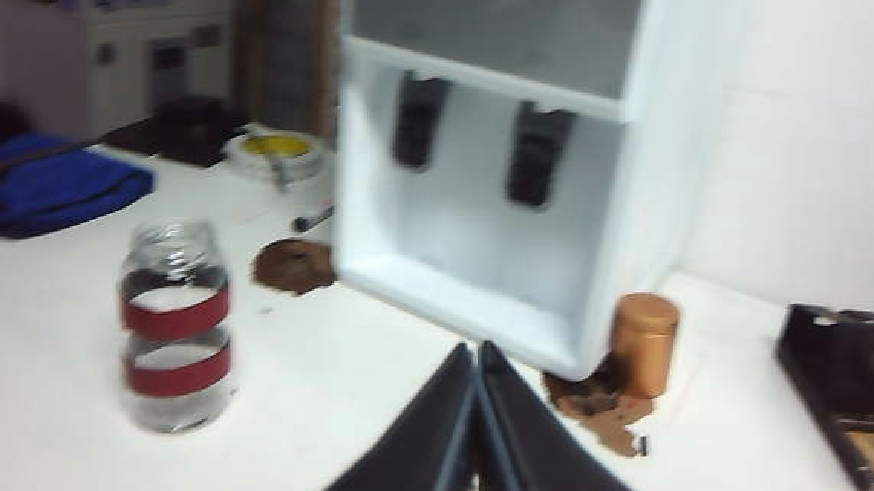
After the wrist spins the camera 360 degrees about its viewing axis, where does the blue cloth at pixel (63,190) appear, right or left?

left

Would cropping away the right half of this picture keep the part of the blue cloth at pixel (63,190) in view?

yes

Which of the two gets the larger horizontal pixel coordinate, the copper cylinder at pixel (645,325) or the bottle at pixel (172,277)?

the copper cylinder

